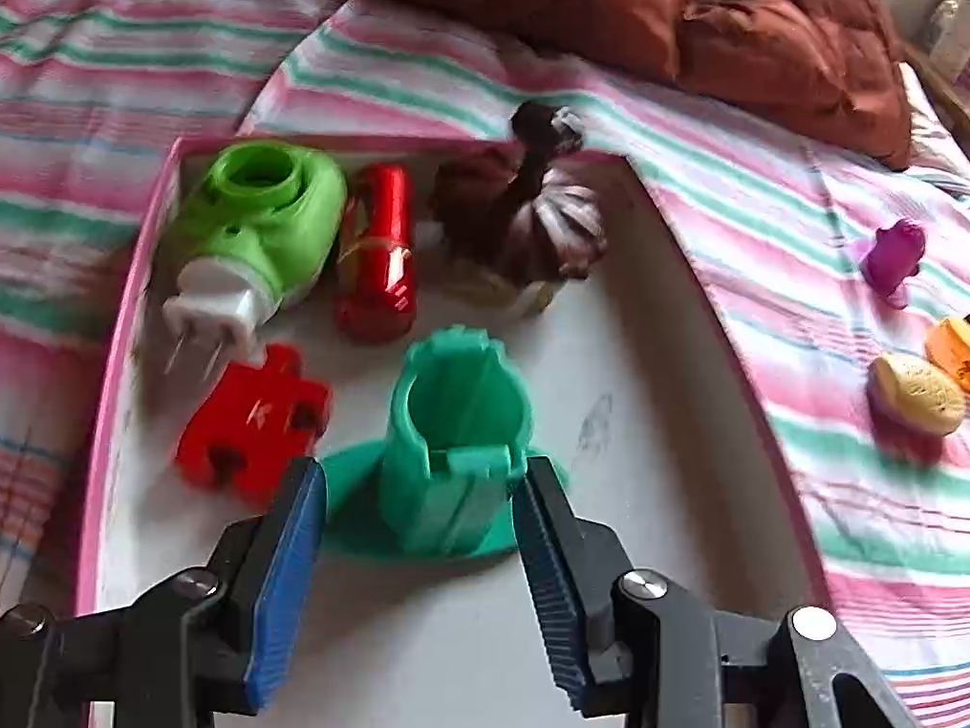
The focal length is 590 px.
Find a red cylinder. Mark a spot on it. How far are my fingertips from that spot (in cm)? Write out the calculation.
Where the fingertips would meet: pixel (416, 467), depth ≈ 13.1 cm
Red cylinder: pixel (375, 270), depth ≈ 18.0 cm
Ahead = object depth - fingertip depth = 18.0 - 13.1 = 4.9 cm
Right of the fingertips ≈ -1.3 cm
Down from the fingertips ≈ -4.8 cm
Straight-line distance = sqrt(ahead^2 + right^2 + down^2) = sqrt(4.9^2 + (-1.3)^2 + (-4.8)^2) = 7.0 cm
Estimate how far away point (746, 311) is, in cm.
23.4
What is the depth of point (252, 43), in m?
0.310
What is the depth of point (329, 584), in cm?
14.1
